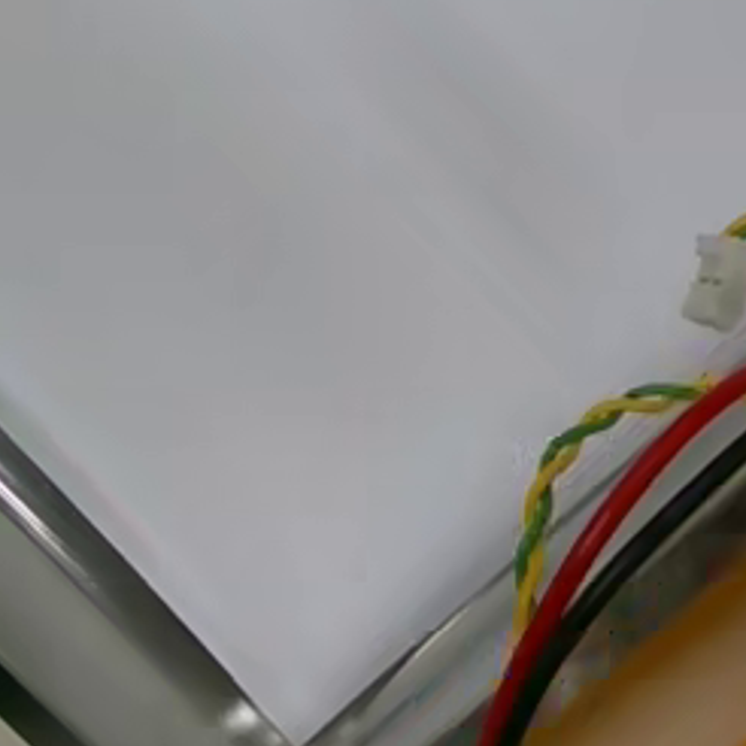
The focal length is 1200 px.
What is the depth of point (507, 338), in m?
0.225
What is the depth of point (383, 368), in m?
0.231
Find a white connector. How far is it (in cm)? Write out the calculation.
Position in the image: (726, 277)
Endpoints: (709, 325), (734, 240)
Size in the image = sqrt((734 - 709)^2 + (325 - 240)^2) = 89 px
Real size ≈ 1.5 cm
Distance from the camera = focal length * real size / size in the image = 1200 * 1.5 / 89 = 20.2 cm
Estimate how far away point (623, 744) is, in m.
0.246
